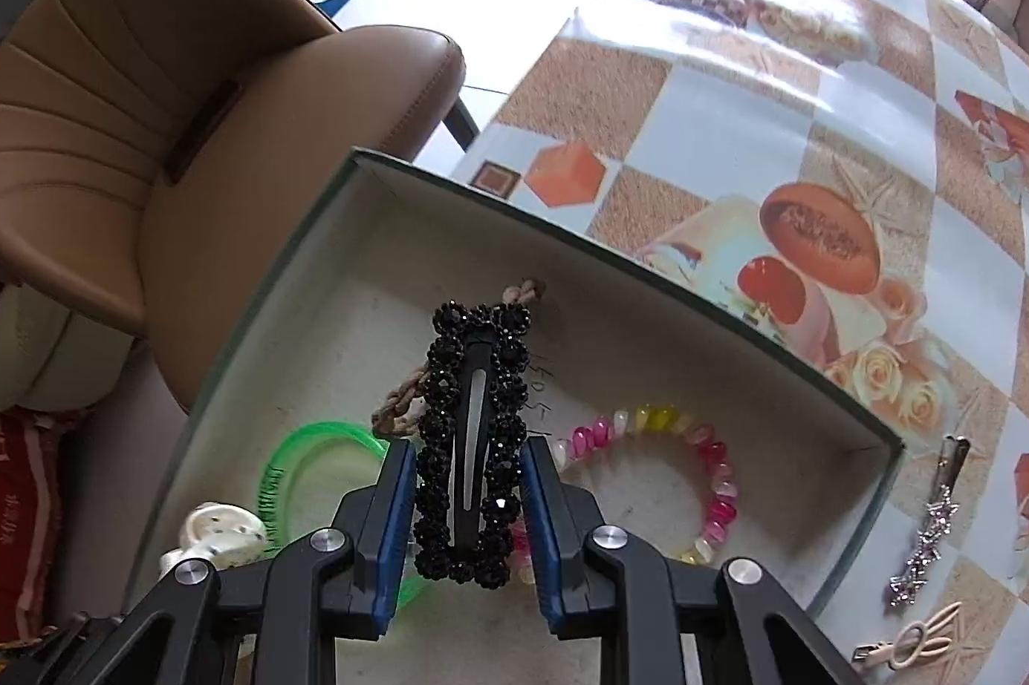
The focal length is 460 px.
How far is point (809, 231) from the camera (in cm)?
12.8
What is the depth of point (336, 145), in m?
0.400
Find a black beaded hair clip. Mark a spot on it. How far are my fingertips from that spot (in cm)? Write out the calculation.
Where the fingertips would meet: pixel (469, 465), depth: about 12.9 cm
Black beaded hair clip: pixel (475, 389), depth: about 12.0 cm
Ahead = object depth - fingertip depth = 12.0 - 12.9 = -0.9 cm
Right of the fingertips: about 0.1 cm
Down from the fingertips: about -2.3 cm
Distance = sqrt(ahead^2 + right^2 + down^2) = sqrt((-0.9)^2 + 0.1^2 + (-2.3)^2) = 2.5 cm
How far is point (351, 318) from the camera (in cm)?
18.2
